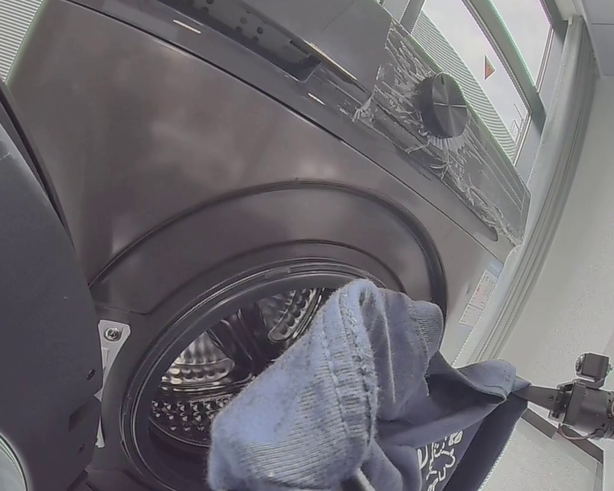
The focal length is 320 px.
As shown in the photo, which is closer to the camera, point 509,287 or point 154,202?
point 154,202

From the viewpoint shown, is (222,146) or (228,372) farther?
(228,372)

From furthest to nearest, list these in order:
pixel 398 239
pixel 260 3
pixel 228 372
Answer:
pixel 228 372 > pixel 398 239 > pixel 260 3

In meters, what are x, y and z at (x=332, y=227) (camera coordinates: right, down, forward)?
(0.021, -0.015, 0.263)

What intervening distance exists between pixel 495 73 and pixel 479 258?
1687mm

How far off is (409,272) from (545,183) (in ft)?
6.456

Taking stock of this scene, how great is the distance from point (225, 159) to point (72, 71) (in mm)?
105

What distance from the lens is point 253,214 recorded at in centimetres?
21.9

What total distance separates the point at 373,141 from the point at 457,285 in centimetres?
23.7

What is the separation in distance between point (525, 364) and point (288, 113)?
8.489 feet

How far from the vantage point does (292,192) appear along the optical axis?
0.227 m

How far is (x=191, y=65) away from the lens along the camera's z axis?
16.3 cm

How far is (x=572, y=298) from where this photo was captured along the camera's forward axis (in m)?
1.855

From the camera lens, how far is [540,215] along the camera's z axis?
1746 mm

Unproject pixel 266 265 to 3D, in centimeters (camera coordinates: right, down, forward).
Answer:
(-3.1, 1.5, 24.0)

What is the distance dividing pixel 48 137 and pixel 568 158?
2.673 m

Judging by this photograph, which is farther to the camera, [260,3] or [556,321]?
[556,321]

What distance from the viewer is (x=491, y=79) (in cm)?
148.4

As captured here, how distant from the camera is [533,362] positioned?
1926 mm

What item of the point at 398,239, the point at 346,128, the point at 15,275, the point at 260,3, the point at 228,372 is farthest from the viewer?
the point at 228,372

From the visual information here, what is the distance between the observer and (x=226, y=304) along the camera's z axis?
0.744 ft

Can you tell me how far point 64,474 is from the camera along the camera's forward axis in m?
0.127

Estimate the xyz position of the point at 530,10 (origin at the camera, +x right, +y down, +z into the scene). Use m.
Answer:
(1.472, -1.537, 1.504)
